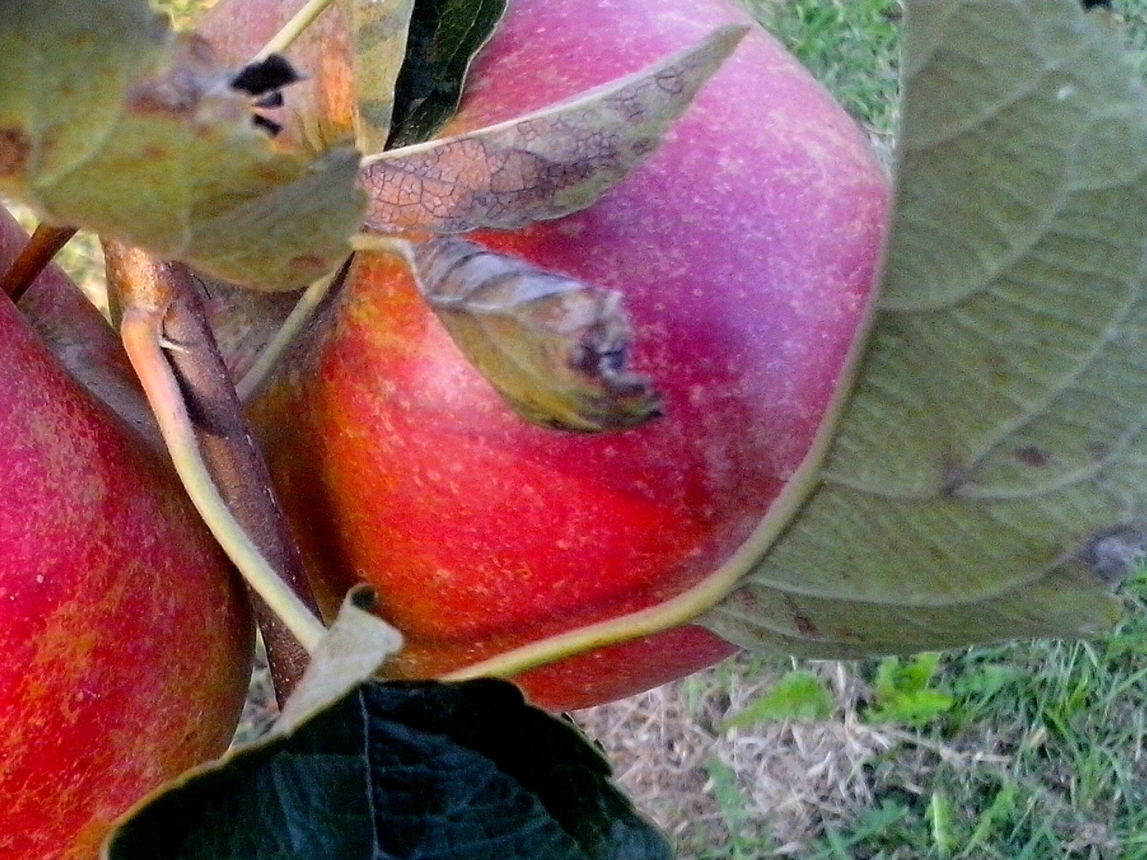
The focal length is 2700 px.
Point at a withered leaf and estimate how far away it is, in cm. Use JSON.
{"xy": [67, 110], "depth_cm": 19.4}
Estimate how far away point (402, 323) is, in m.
0.27
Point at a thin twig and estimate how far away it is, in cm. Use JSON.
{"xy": [221, 436], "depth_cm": 26.2}
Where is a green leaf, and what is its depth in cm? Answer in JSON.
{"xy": [1003, 311], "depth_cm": 20.5}
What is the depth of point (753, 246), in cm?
25.9
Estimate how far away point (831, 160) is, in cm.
26.9
